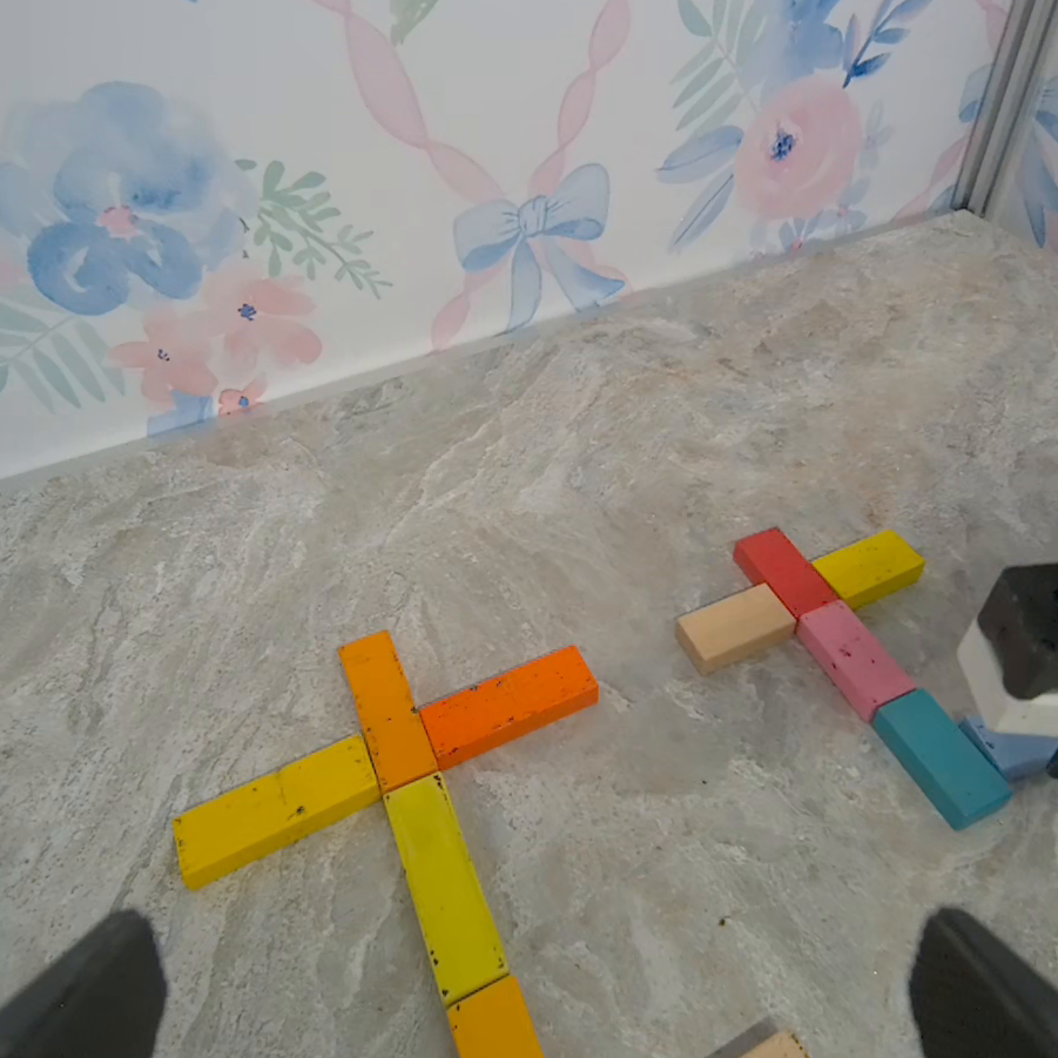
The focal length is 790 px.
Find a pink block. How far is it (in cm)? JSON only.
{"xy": [835, 634], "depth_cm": 42.7}
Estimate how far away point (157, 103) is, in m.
0.495
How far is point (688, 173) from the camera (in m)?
0.689
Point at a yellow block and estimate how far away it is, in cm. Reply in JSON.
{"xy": [288, 806], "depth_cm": 36.4}
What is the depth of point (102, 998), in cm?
8.2
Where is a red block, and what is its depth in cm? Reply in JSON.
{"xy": [773, 565], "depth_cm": 46.2}
